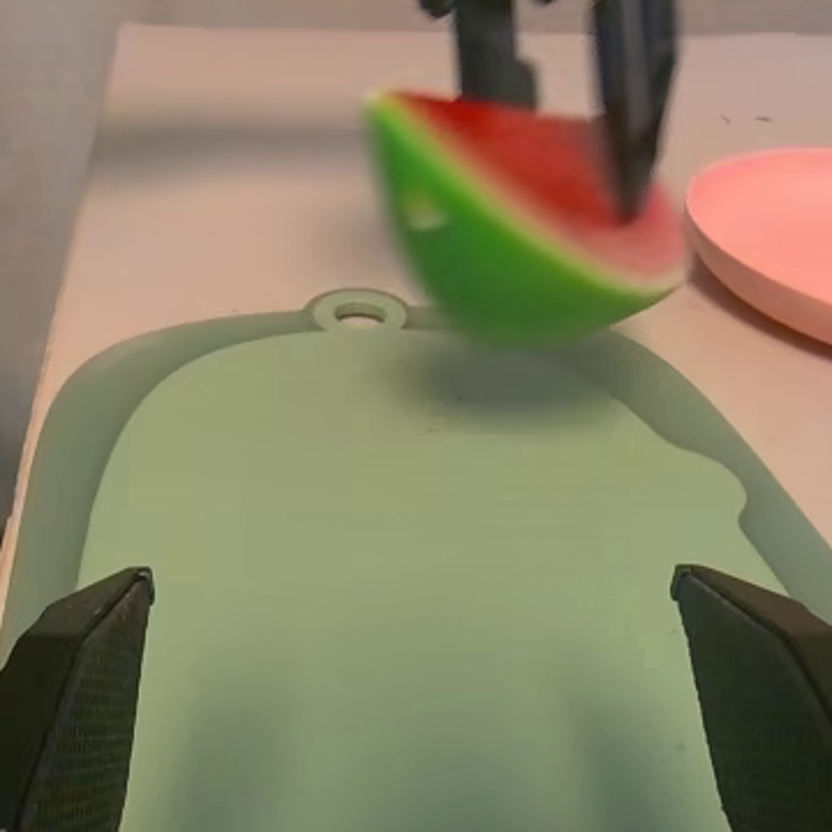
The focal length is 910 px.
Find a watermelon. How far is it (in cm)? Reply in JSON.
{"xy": [518, 243], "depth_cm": 22.0}
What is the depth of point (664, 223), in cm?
26.0
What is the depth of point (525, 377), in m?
0.32
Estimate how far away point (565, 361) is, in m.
0.33
